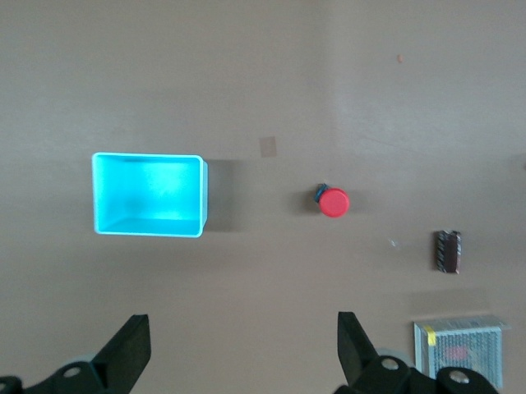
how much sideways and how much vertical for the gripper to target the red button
Right by 3.9 inches, up by 1.5 inches.
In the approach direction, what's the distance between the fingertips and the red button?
Around 9.7 inches.
